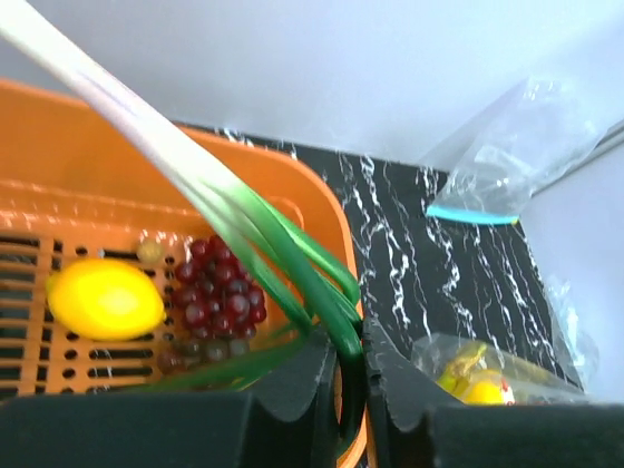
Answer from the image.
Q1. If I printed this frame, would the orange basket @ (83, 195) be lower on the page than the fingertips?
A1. no

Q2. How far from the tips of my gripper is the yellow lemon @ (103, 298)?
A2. ~275 millimeters

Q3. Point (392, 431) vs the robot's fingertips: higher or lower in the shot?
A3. lower

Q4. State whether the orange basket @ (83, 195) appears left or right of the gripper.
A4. left

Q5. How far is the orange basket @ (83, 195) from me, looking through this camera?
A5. ~377 millimeters

